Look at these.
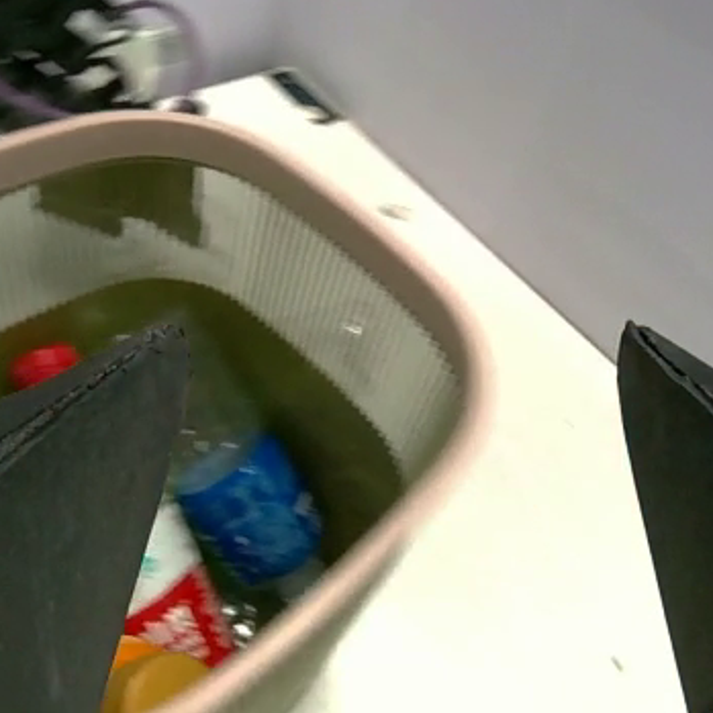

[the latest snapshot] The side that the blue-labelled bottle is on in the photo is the left.
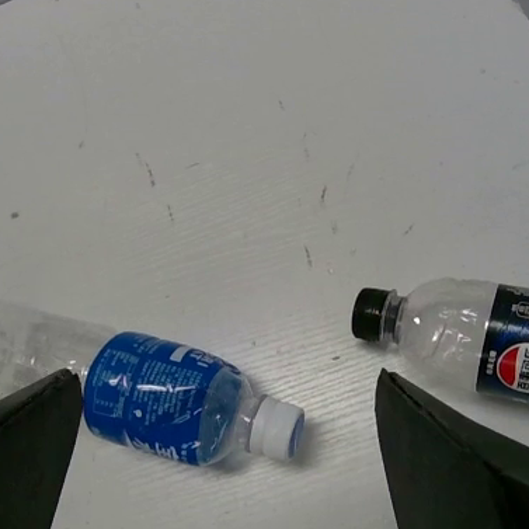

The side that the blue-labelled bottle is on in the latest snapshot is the left.
